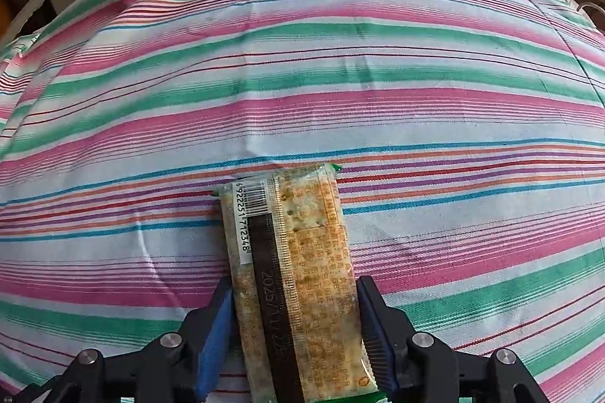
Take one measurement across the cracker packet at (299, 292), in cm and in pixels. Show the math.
Real size ~ 4.7 cm
Edges: (235, 305), (354, 282)
Size in pixels = sqrt((354 - 235)**2 + (305 - 282)**2) = 121 px
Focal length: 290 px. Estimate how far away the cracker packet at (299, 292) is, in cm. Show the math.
Depth = focal length * real size / size in pixels = 290 * 4.7 / 121 = 11.3 cm
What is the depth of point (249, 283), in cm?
10.9
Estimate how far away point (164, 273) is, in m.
0.129
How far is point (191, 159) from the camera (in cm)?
14.8
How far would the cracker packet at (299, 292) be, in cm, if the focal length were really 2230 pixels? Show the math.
Depth = focal length * real size / size in pixels = 2230 * 4.7 / 121 = 86.6 cm
